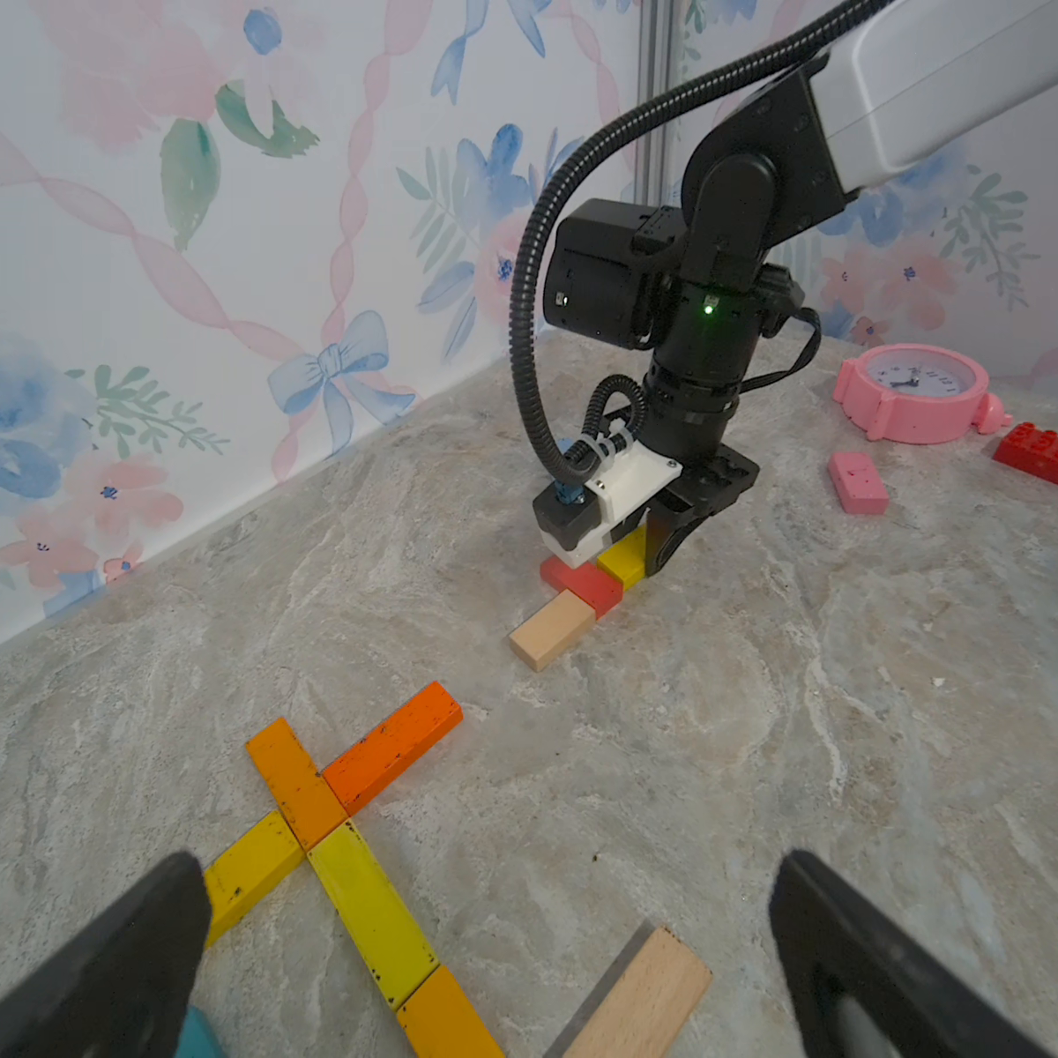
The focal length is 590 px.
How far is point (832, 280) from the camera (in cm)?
71.0
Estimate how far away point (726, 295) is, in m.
0.322
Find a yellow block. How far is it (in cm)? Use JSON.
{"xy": [378, 920], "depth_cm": 30.1}
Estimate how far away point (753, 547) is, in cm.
47.2
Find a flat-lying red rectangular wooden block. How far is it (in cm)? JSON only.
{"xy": [361, 773], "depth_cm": 35.9}
